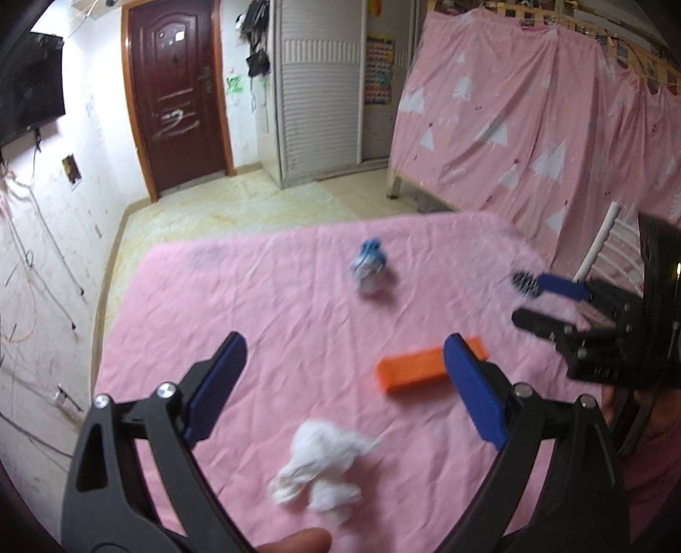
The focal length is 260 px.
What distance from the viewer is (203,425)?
0.065 m

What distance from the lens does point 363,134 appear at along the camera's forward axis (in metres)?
2.170

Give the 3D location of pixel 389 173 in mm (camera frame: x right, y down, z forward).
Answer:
(341, -718, 1857)

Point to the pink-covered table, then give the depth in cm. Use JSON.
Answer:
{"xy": [277, 298], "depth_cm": 25.8}

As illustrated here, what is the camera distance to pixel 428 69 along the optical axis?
125.4 centimetres

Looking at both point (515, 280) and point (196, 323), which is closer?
point (196, 323)

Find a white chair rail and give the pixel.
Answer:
[596, 251]

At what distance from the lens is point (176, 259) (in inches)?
11.48

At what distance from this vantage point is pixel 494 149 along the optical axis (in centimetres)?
114.3

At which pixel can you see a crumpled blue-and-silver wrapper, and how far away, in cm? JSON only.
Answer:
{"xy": [368, 266], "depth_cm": 24.8}

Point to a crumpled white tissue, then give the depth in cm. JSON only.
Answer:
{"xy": [321, 466], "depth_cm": 12.3}

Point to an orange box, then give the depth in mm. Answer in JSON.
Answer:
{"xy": [426, 368], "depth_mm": 181}

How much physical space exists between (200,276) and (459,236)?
345mm

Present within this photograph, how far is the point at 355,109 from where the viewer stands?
6.305 feet

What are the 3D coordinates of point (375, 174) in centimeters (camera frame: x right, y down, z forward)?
(28.7, -87.6, 231.4)

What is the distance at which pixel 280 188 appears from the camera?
6.795ft

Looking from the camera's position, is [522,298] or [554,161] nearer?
[522,298]

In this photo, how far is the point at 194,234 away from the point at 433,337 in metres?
1.799

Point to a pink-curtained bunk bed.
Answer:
(553,128)

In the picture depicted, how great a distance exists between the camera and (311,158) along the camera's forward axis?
2.035 m

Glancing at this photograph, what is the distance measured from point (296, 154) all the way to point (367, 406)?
2.077 m

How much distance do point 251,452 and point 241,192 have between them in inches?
86.90

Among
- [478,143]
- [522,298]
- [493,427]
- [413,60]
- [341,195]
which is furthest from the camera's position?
[341,195]
